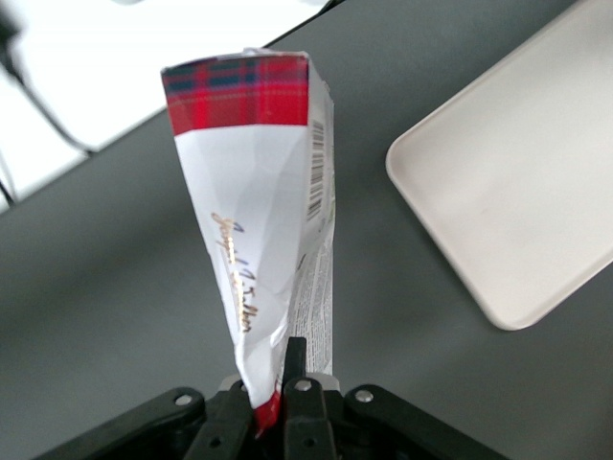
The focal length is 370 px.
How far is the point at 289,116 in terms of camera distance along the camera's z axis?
0.290 ft

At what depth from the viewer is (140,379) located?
0.415 m

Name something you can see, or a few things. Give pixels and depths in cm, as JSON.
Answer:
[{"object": "cream-white tray", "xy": [517, 191], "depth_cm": 43.7}, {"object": "crumpled box", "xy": [258, 220], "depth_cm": 9.4}]

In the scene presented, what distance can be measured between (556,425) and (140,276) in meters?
0.518

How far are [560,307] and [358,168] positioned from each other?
0.965 ft

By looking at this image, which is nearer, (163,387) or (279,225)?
(279,225)

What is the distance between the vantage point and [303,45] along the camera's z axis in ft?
1.393

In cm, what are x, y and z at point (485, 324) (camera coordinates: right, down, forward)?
(20.8, 10.5, 43.7)

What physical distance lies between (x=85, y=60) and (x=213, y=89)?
426 mm

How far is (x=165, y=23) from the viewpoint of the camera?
417 millimetres

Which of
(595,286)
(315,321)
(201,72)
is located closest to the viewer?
(201,72)

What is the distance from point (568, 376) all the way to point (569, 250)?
15.1 cm

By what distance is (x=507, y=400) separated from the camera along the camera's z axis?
43.9cm

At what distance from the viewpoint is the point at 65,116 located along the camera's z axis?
0.410 m

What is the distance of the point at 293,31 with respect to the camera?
0.426 metres

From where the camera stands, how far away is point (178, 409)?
103 millimetres

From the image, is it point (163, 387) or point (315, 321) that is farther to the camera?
point (163, 387)

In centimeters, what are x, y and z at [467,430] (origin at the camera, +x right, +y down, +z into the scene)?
(18.8, 23.2, 43.7)
